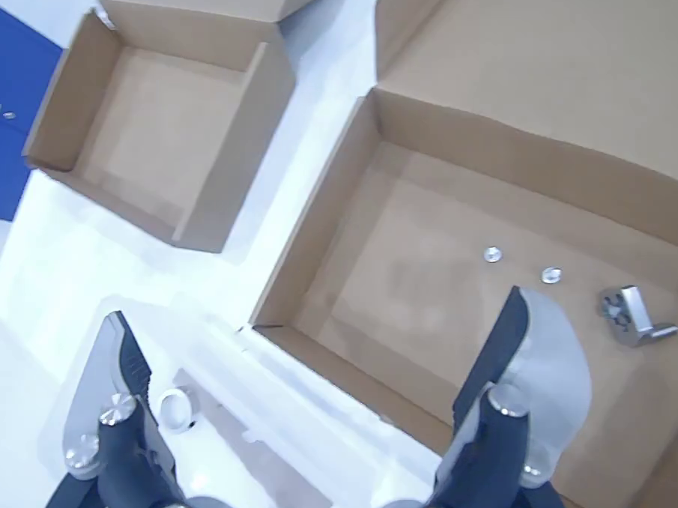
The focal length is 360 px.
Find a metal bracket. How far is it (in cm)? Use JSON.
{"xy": [634, 313], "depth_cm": 23.8}
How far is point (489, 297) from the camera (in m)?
0.29
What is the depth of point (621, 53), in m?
0.23
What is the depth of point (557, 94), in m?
0.24
